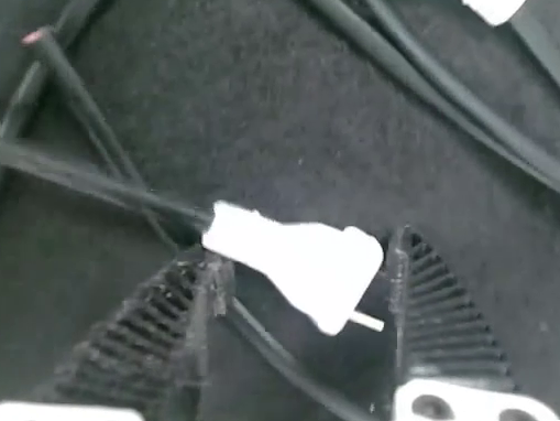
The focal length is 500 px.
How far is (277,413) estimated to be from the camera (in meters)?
0.142

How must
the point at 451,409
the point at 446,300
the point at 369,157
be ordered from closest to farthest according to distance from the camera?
the point at 451,409 < the point at 446,300 < the point at 369,157

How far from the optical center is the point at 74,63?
111mm

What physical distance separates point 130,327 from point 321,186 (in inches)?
2.14

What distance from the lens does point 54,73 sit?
0.111 metres

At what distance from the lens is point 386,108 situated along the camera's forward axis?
0.385 feet

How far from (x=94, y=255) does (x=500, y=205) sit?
0.102 m

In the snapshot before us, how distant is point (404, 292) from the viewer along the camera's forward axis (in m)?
0.102

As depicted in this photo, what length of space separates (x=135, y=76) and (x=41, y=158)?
0.095 ft

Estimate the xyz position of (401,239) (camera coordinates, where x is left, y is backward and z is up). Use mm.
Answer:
(-29, -119, -7)

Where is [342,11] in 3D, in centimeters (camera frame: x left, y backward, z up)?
(-1.4, -11.0, 4.4)

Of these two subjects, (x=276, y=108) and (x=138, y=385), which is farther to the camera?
(x=276, y=108)

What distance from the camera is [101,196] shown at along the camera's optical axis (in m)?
0.120

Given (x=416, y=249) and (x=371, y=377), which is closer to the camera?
(x=416, y=249)

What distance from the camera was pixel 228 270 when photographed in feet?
0.401

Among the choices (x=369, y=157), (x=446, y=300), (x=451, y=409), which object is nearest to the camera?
(x=451, y=409)

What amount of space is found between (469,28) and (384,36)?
19 millimetres

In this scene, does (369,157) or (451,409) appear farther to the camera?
(369,157)

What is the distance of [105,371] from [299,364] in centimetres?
6.4

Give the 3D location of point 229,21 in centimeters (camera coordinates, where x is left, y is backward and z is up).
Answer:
(1.1, -11.0, 4.2)

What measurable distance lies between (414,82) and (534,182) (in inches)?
1.58

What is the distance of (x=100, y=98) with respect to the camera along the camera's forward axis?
0.114 meters

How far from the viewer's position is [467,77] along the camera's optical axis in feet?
0.381
